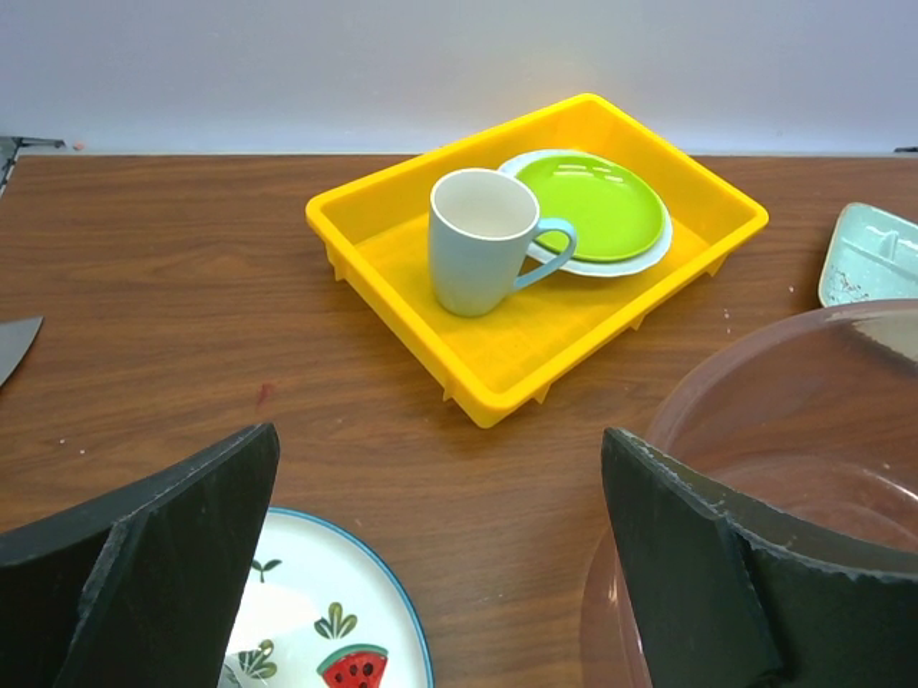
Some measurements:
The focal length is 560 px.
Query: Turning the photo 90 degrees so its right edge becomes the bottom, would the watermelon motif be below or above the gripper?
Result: Above.
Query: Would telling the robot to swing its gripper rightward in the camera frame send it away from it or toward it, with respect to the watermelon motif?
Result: Away from it.
